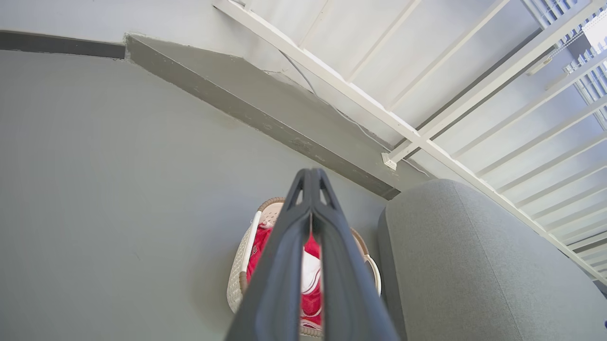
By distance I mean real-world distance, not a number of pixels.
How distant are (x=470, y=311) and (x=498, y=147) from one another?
0.850m

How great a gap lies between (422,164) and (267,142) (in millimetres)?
912

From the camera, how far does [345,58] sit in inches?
39.27

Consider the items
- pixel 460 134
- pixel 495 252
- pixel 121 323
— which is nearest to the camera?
pixel 121 323

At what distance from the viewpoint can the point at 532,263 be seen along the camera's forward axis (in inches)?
19.89

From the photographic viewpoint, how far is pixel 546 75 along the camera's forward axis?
85.6cm

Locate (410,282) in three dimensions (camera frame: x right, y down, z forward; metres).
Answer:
(0.264, 0.293, 0.554)

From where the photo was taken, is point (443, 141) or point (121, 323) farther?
point (443, 141)

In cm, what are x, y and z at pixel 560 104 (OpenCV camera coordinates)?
(98.9, -22.1, 83.0)

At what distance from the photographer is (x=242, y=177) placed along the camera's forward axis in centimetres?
64.1

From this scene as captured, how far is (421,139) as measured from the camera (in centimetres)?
93.3

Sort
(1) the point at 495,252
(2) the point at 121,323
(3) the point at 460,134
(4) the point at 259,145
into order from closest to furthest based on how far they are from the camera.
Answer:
1. (2) the point at 121,323
2. (1) the point at 495,252
3. (4) the point at 259,145
4. (3) the point at 460,134

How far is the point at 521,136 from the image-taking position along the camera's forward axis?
36.99 inches

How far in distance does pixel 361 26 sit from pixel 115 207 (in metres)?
0.985

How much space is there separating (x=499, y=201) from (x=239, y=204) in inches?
48.74

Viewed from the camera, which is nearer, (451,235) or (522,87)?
(451,235)

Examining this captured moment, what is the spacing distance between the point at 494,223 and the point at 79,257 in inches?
33.57

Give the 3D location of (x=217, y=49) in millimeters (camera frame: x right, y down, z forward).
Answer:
(-294, -394, 796)

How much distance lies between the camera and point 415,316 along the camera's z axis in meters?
0.506

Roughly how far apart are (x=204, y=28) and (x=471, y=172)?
48.59 inches

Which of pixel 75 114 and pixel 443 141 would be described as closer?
pixel 75 114

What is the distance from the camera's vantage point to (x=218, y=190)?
57.7cm

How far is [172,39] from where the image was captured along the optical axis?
2.240 feet
